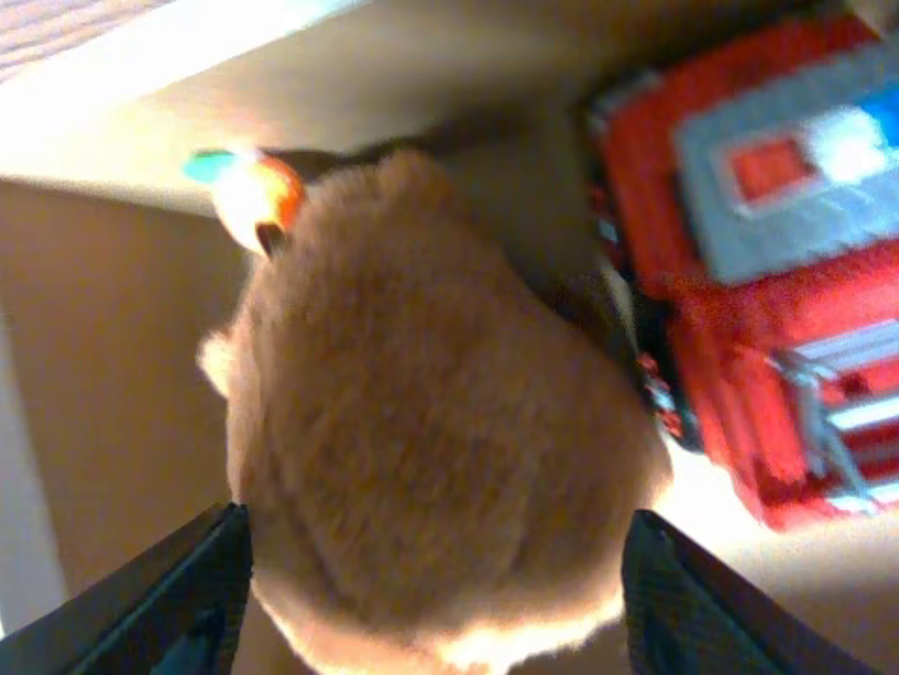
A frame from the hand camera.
Suppose the image is rotated so its left edge becomes the top edge. Would the brown plush toy be above or below the red toy truck?
Above.
Tapping the red toy truck on its left side as the camera sees it: will that move the red toy truck away from the brown plush toy?
Yes.
If this picture were rotated 90 degrees counterclockwise, which of the red toy truck or the brown plush toy would be further left?
The red toy truck.
